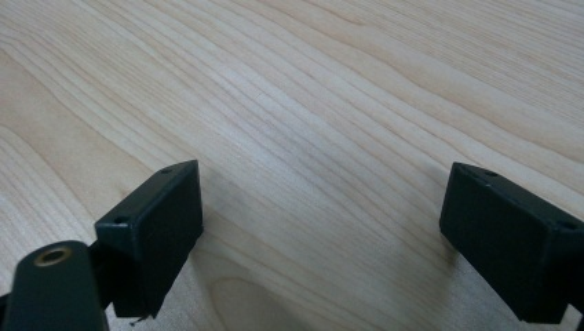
The distance from the surface at (x=482, y=312) to the surface at (x=51, y=228) is 0.142 meters.
For the surface at (x=386, y=98) versus the surface at (x=449, y=308), the deeper object is the surface at (x=386, y=98).
Comparing the surface at (x=51, y=228) and the surface at (x=382, y=58), the smaller distance from the camera belongs to the surface at (x=51, y=228).
Looking through the camera, the surface at (x=535, y=145) is about 0.115 meters away.
The picture puts the surface at (x=97, y=138) at a depth of 0.117 meters.
The depth of the surface at (x=482, y=312) is 0.090 meters.
The surface at (x=449, y=308) lies at a distance from the surface at (x=386, y=98) of about 0.080 meters.
